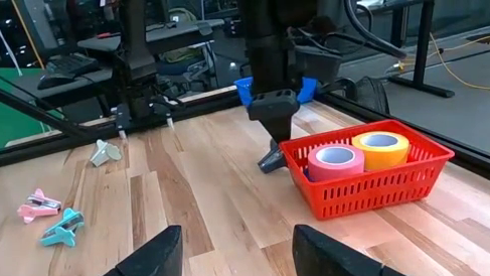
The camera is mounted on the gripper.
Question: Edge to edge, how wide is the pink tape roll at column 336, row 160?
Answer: 57 mm

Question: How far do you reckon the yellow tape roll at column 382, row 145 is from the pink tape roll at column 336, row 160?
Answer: 60 mm

